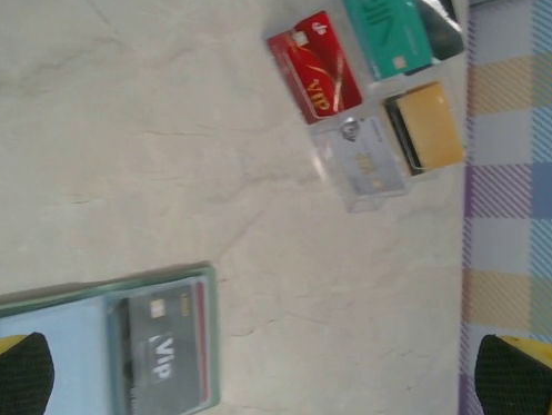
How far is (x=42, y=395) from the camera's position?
0.090 meters

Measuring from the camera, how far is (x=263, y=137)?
1.205 ft

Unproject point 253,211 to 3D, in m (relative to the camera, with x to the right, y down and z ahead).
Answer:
(-0.019, 0.004, 0.361)

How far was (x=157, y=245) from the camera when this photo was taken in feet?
0.968

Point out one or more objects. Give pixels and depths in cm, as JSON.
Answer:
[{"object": "red card", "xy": [317, 69], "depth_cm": 37.2}, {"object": "gold card", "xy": [428, 126], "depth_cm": 41.5}, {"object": "teal card", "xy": [391, 28], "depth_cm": 37.1}, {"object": "silver-grey card", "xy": [361, 156], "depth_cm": 42.7}]

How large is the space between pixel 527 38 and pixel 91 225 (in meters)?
0.748

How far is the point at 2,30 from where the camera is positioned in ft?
0.733

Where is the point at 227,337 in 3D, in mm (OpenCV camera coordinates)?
(-38, 101, 341)

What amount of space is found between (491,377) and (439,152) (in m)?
0.367

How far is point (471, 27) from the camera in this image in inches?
30.27

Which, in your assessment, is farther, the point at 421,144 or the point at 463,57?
the point at 463,57

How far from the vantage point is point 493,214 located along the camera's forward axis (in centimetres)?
73.2

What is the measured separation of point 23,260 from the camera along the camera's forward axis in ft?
0.768

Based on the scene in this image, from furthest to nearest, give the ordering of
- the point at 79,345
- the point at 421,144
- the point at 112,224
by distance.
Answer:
the point at 421,144 → the point at 112,224 → the point at 79,345

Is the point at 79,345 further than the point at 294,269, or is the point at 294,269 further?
the point at 294,269

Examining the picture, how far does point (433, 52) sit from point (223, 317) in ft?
0.933

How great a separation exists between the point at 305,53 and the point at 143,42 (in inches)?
5.56

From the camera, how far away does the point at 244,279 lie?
0.354 m
